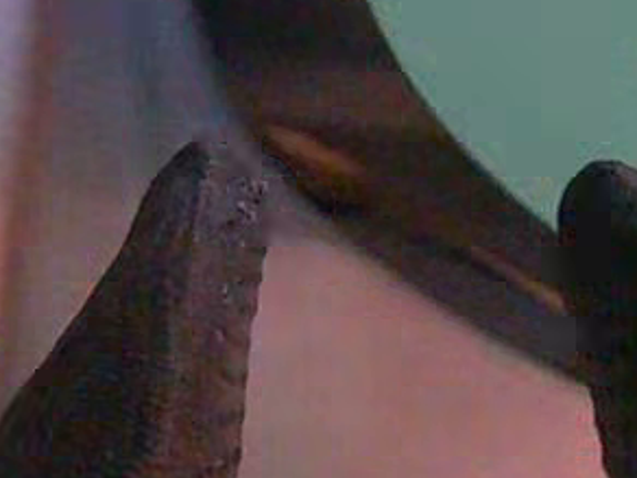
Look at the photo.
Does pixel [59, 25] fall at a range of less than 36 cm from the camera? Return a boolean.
true
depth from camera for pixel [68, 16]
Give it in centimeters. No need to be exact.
19
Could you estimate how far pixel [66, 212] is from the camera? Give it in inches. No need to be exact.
6
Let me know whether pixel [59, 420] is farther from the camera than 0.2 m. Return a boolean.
false
